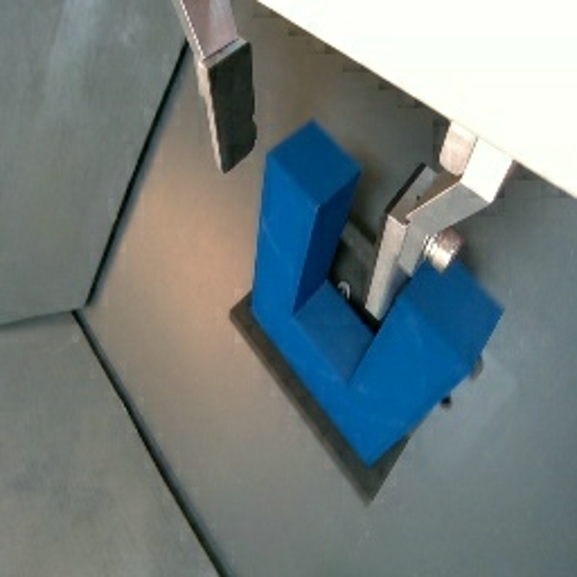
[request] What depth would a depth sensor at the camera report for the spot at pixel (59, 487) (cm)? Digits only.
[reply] 29.4
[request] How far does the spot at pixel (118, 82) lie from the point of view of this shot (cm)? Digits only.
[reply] 27.8
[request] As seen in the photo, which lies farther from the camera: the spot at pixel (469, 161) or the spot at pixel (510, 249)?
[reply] spot at pixel (510, 249)
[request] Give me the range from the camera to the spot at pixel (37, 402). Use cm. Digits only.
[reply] 32.0
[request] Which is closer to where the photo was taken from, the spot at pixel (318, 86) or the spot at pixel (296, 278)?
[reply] spot at pixel (296, 278)
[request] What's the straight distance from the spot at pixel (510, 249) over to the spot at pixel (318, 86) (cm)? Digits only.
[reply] 13.8
